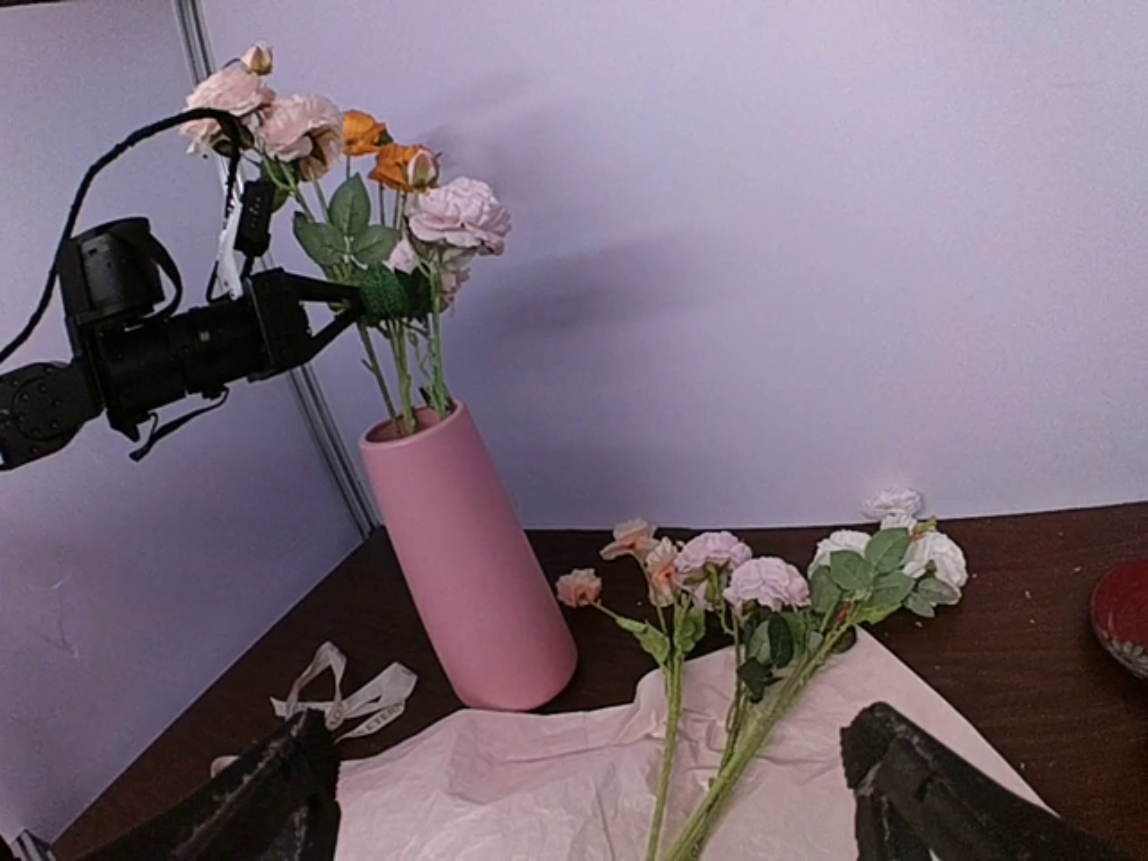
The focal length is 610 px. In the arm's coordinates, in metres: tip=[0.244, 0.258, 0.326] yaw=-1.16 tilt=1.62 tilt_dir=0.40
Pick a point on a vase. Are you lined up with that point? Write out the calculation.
Vase: pixel (476, 582)
Going straight down, the gripper lands: below the image
Offset right in the image ≈ -0.134 m
Offset up in the image ≈ 0.313 m
Image right, in the arm's axes = (cos(yaw), sin(yaw)) = (cos(-1.16), sin(-1.16)) = (0.399, -0.917)
Image up, in the arm's axes = (-sin(yaw), cos(yaw)) = (0.917, 0.399)
Move = offset right × image right + offset up × image up = -0.134 × (0.399, -0.917) + 0.313 × (0.917, 0.399) = (0.234, 0.248) m
Target = tip + move = (0.244, 0.258) + (0.234, 0.248) = (0.478, 0.506) m
Length of the move = √(0.234² + 0.248²) = 0.341 m
Lined up (within 0.02 m)? 0.341 ≥ 0.02, so no
